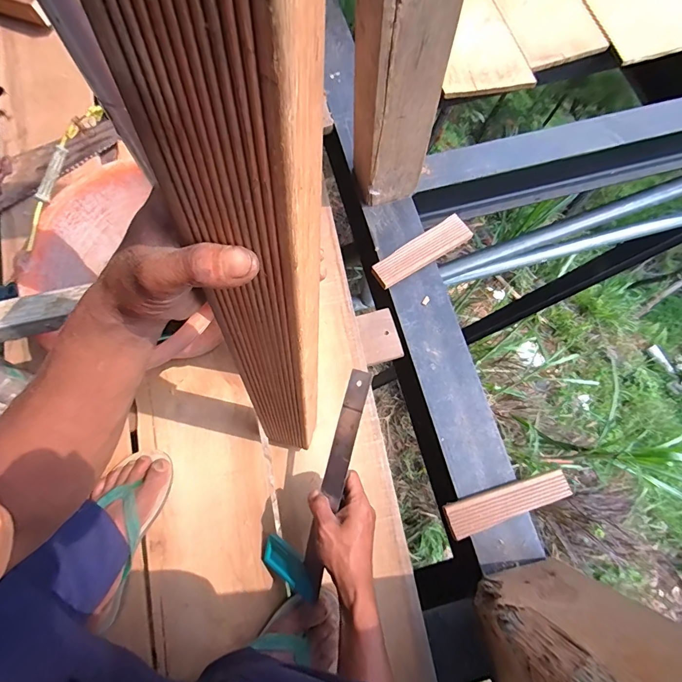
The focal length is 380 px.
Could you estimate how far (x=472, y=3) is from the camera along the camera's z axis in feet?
2.76

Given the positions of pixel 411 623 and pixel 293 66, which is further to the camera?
pixel 411 623

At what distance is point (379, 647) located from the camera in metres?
0.40

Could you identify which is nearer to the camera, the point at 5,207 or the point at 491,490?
the point at 491,490

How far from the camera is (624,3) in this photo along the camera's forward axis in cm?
103.1

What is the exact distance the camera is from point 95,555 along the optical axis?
49.8cm

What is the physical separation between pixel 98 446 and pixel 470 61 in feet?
3.14

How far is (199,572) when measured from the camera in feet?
1.85

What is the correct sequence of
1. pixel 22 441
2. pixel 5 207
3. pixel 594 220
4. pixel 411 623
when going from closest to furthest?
pixel 22 441, pixel 411 623, pixel 5 207, pixel 594 220

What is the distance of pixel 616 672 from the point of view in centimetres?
31.0

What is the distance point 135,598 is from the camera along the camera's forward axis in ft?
1.82

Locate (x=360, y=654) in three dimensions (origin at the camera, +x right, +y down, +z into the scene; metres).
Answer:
(0.020, 0.319, 0.389)

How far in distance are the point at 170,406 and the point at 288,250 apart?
0.54 metres

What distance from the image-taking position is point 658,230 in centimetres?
137.4

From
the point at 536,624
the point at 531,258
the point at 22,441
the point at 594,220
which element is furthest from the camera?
the point at 531,258

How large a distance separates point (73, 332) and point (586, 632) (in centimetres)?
52.1

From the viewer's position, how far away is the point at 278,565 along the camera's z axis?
54.4cm

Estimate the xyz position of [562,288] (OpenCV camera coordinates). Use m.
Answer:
(1.052, -0.249, 1.815)

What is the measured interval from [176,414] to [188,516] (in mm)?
162

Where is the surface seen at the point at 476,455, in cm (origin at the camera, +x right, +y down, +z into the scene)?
(21.9, 18.5, 61.9)

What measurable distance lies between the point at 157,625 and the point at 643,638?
0.58 metres

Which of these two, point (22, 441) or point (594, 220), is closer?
point (22, 441)

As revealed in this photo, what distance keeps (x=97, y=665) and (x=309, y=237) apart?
1.409 ft
